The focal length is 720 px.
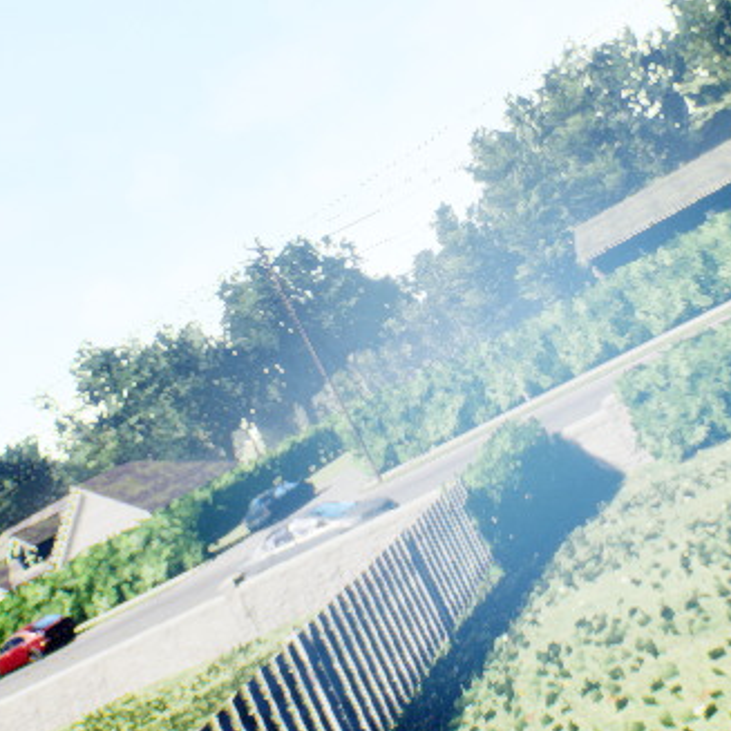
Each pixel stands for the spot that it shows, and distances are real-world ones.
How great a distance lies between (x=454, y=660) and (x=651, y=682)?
305 centimetres

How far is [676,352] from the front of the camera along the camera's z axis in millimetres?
12059

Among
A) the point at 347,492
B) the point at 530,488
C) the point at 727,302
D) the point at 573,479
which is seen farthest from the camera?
the point at 347,492

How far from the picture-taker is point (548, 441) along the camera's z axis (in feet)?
45.6

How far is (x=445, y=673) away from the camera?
293 inches

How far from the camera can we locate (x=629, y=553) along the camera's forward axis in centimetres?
782

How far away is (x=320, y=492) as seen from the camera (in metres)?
42.5

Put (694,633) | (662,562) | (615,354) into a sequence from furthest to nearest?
(615,354), (662,562), (694,633)

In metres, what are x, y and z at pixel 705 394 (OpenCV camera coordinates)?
(5.89, 0.49, 11.83)

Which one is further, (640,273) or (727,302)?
(640,273)

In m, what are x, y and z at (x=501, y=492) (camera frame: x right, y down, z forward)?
(2.15, 1.89, 11.12)

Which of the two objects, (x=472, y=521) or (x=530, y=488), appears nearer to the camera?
(x=472, y=521)

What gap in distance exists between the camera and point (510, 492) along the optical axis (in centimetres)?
1147

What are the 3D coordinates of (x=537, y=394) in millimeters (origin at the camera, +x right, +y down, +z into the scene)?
(7866, 1206, 31822)

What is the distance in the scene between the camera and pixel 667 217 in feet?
130

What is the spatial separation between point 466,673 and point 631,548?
226 cm

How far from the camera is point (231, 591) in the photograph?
18.0 metres

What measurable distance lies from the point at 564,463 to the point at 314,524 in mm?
8973

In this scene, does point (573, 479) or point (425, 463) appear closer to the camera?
point (573, 479)

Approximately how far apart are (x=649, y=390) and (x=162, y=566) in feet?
110

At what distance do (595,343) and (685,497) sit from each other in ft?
68.3

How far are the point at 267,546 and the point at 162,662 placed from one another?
12.3ft

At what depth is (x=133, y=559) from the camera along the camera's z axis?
42051 millimetres
